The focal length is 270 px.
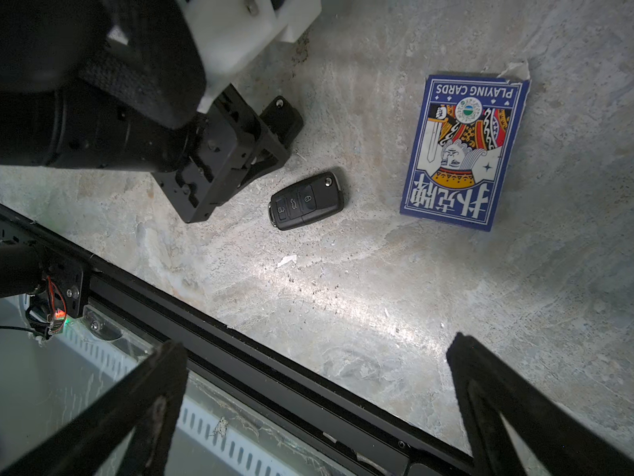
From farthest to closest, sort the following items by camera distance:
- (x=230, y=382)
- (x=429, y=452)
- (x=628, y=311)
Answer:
(x=230, y=382), (x=429, y=452), (x=628, y=311)

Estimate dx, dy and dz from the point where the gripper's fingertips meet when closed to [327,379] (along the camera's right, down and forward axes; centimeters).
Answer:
(0.9, 6.9, 14.7)

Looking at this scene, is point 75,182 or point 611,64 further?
point 75,182

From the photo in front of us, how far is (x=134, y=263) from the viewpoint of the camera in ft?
1.03

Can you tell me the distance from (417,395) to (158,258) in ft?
0.95

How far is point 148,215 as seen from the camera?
309 millimetres

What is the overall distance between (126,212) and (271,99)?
218mm

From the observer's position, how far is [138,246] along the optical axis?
0.31 meters

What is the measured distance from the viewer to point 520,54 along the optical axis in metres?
0.19

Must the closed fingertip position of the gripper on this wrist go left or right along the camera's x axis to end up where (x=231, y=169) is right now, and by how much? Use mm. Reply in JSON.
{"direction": "left", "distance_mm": 59}

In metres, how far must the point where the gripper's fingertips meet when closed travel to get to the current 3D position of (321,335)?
0.14

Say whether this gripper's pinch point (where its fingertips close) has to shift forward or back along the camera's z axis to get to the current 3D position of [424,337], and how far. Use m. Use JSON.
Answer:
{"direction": "forward", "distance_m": 0.115}

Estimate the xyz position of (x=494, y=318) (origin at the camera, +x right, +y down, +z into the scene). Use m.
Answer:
(0.130, 0.055, 0.196)

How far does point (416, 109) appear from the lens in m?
0.21

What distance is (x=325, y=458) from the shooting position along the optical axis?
9.39 inches

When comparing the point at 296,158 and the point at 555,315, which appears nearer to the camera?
the point at 555,315

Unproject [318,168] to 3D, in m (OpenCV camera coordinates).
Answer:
(0.002, -0.058, 0.241)

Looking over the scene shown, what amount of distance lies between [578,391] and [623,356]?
3.4 centimetres

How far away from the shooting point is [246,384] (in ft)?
0.89

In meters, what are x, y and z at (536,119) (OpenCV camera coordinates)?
(0.156, -0.078, 0.189)

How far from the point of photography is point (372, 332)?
0.22 metres

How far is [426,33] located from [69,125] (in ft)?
0.80

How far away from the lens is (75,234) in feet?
1.15

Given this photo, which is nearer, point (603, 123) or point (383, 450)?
point (603, 123)

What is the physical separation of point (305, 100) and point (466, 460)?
0.997 ft

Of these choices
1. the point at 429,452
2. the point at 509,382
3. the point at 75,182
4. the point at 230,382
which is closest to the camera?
the point at 509,382

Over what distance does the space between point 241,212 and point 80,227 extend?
0.808 ft
